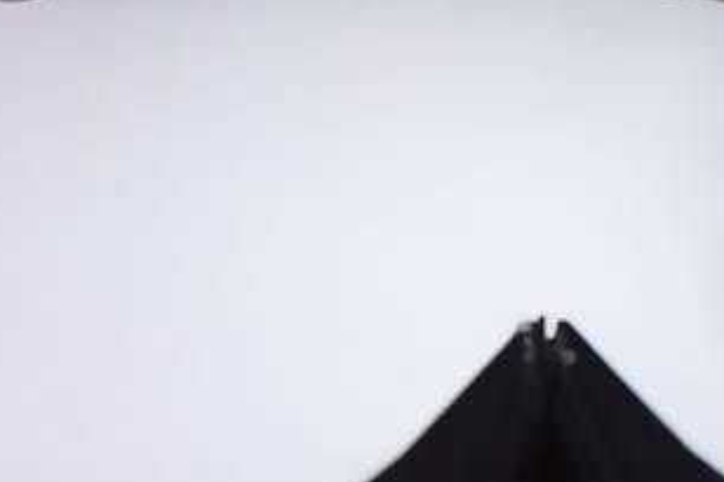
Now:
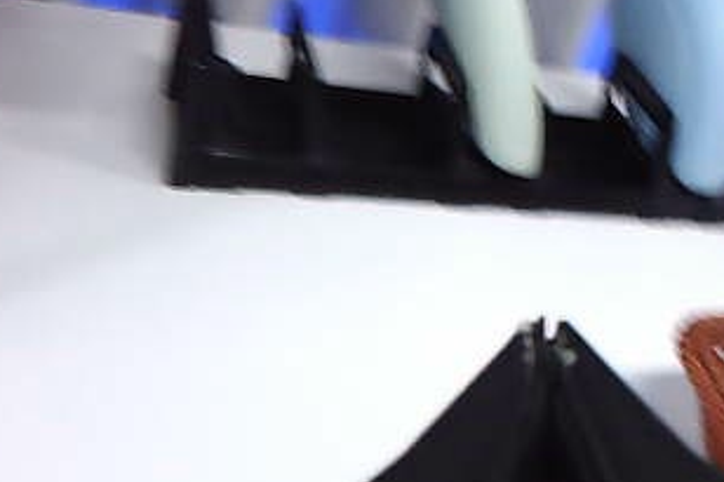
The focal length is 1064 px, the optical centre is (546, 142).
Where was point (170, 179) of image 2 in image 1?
out of view
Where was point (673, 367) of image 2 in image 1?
out of view
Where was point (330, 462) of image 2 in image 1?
[550, 170]
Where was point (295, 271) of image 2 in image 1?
[499, 11]
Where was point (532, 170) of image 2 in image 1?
out of view
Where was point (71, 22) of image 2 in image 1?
out of view
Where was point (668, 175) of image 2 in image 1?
out of view
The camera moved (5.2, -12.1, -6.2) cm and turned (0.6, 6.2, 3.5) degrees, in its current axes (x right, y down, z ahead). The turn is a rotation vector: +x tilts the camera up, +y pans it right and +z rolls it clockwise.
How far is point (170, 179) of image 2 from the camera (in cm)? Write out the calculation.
Same point in image 1: out of view, so can't triangulate
Depth by eye ≈ 59.1 cm
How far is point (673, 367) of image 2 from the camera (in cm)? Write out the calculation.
Same point in image 1: out of view, so can't triangulate
Depth by eye ≈ 58.8 cm
